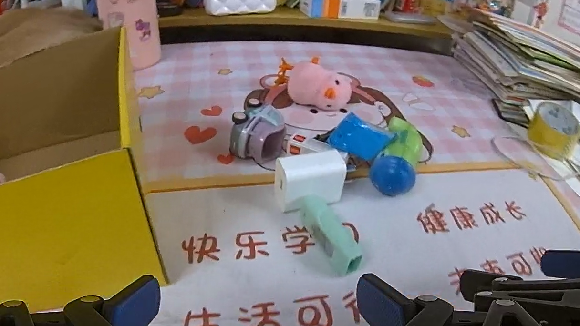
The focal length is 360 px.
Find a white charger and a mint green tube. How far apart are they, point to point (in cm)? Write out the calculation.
White charger: at (310, 178), depth ≈ 27.1 cm
Mint green tube: at (329, 237), depth ≈ 24.9 cm
Gap across the image ≈ 4.4 cm
Depth gap = 27.1 - 24.9 = 2.2 cm
Distance = √(gap across the image² + depth gap²) = √(4.4² + 2.2²) = 4.9 cm
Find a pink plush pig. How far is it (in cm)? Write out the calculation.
Location: (319, 88)
Edge pixels: (288, 79), (351, 94)
Size in pixels = √((351 - 288)² + (94 - 79)²) = 65 px
Actual size ≈ 7.7 cm
Depth = focal length × actual size / size in pixels = 360 × 7.7 / 65 = 42.6 cm
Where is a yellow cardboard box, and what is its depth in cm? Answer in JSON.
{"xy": [18, 237], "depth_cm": 16.2}
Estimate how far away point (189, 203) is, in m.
0.298
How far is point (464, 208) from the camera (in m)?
0.304
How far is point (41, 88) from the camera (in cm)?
30.3
